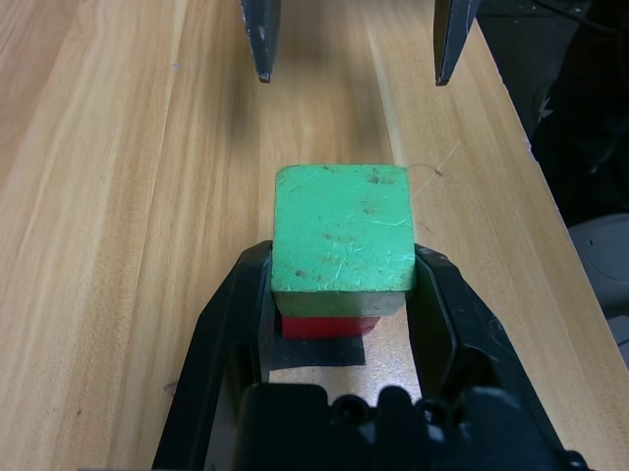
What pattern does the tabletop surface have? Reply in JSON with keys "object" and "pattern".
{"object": "tabletop", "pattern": "wood grain"}

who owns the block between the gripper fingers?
Can't tell from the photo.

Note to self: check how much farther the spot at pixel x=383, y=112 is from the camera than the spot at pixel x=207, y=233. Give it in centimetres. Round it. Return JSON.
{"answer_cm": 5}

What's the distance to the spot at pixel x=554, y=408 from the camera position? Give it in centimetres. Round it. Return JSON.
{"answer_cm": 16}

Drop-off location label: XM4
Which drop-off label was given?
The drop-off label given is XM4.

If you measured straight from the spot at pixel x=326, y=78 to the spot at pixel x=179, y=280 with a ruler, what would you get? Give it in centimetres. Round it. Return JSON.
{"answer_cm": 17}

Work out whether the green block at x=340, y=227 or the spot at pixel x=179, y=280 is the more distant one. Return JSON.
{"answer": "spot at pixel x=179, y=280"}

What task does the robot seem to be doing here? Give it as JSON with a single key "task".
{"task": "stacking blocks"}

